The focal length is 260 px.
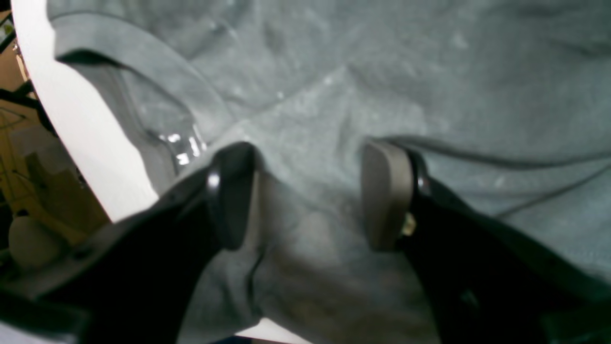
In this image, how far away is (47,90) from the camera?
189 millimetres

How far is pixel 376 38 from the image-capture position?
0.328 feet

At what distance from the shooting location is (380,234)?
0.088 m

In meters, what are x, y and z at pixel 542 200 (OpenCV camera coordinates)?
(0.093, 0.010, 0.102)

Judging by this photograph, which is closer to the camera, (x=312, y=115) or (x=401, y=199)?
(x=401, y=199)

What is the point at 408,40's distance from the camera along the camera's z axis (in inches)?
3.82

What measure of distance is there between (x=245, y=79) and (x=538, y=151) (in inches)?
4.79

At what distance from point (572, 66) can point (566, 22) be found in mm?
14

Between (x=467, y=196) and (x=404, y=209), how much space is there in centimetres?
4.7

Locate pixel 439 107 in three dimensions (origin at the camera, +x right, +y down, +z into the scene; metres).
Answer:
(0.050, -0.026, 0.101)

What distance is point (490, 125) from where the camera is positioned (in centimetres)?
9.8

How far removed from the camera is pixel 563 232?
0.102m

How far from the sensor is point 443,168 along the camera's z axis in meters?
0.108

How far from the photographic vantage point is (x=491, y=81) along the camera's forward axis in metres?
0.094

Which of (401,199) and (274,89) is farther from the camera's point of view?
(274,89)

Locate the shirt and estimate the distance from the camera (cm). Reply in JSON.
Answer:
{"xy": [334, 95], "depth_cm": 11.1}

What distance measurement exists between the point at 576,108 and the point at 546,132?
0.011 metres
